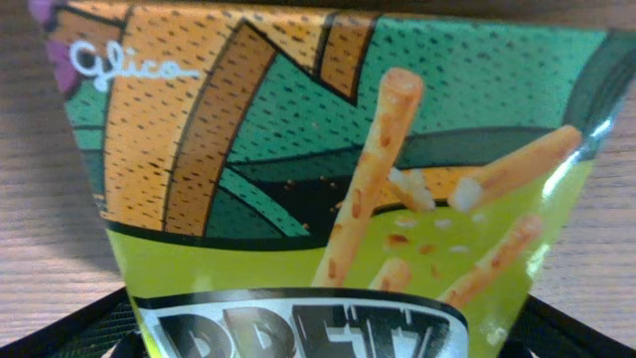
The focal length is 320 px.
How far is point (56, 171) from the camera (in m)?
0.084
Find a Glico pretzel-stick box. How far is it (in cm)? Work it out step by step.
Pixel: (339, 153)
Edges: (90, 178), (583, 182)
Span in the image = √((583 - 90)² + (182 - 178)²) = 493 px
True span ≈ 8.0 cm
Depth = focal length × true span / span in the image = 320 × 8.0 / 493 = 5.2 cm
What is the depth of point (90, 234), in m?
0.093
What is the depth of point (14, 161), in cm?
8.3
